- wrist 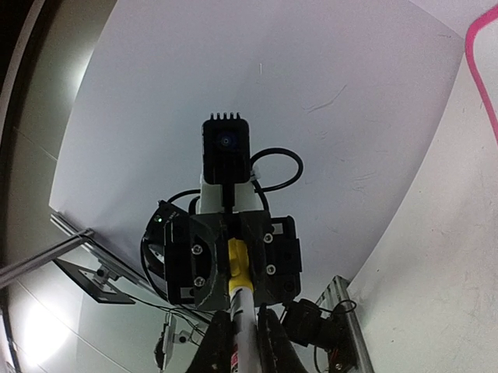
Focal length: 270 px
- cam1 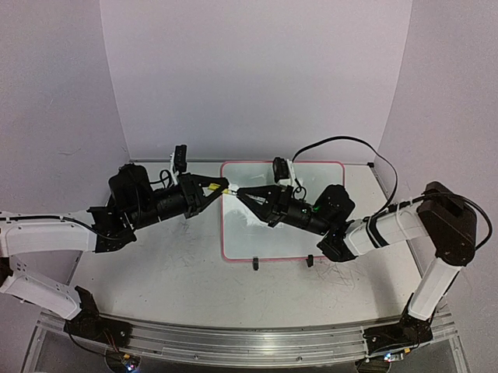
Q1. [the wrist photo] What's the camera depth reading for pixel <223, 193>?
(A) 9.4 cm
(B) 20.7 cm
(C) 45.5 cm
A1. B

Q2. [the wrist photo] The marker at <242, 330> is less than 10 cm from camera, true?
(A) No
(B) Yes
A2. B

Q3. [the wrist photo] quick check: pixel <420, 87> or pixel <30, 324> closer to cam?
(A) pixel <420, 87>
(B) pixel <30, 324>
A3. A

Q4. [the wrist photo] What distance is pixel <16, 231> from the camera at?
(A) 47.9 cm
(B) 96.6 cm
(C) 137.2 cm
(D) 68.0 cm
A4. C

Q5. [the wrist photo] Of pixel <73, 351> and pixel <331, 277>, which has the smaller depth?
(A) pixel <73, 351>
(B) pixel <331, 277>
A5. B

